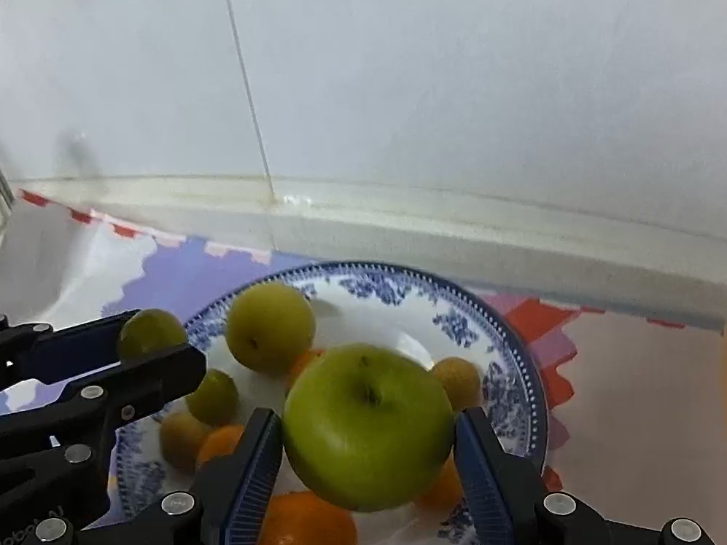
Query: Is the large green apple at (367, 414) too wide for the fingers, given they open to 10 cm? Yes or no?
Result: no
Query: Measured from the camera, is the green fruit at (270, 329) farther or closer than the large green apple?
Result: farther
Query: which way does the large green apple move in the image to get to the green fruit at (270, 329), up or down?
Result: up
